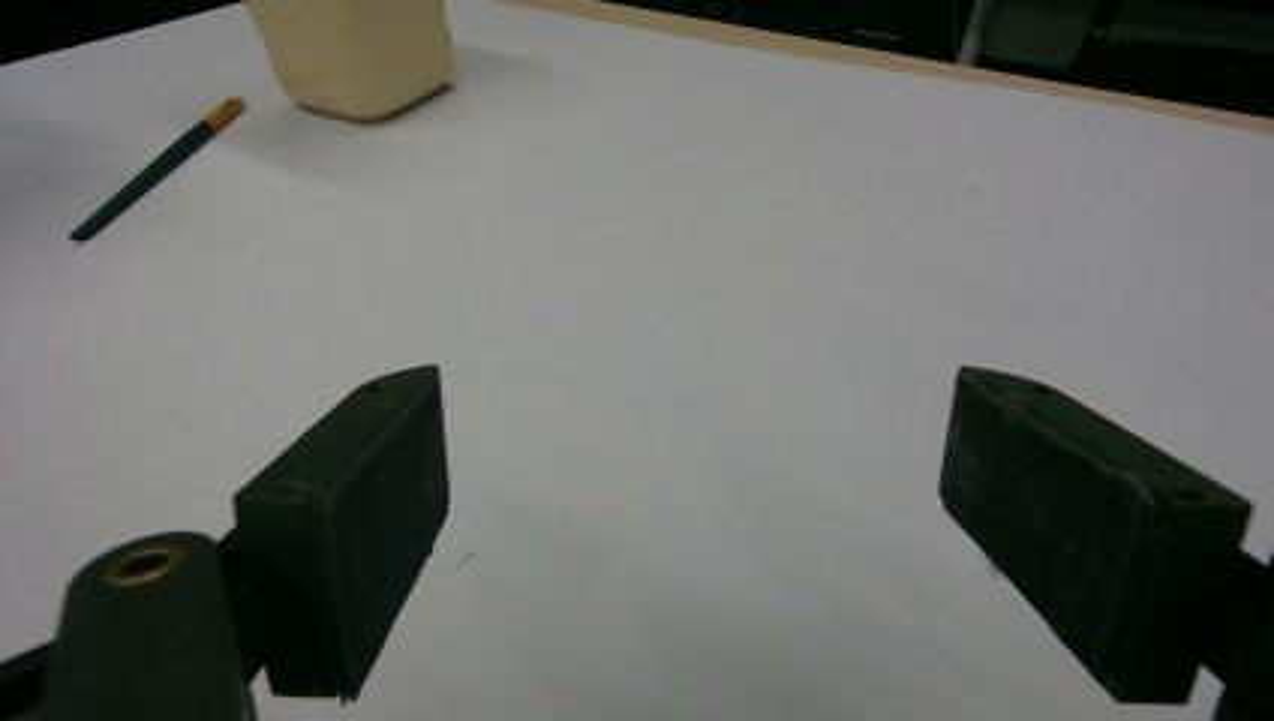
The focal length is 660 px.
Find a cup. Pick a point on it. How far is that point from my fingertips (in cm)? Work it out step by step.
Where the fingertips would meet: at (687, 398), depth ≈ 11.2 cm
Cup: at (353, 52), depth ≈ 33.4 cm
Ahead = object depth − fingertip depth = 33.4 − 11.2 = 22.2 cm
Right of the fingertips ≈ -15.4 cm
Down from the fingertips ≈ -16.5 cm
Straight-line distance = √(ahead² + right² + down²) = √(22.2² + (-15.4)² + (-16.5)²) = 31.7 cm
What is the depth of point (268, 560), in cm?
6.3
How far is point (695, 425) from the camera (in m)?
0.201
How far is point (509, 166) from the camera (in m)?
0.327
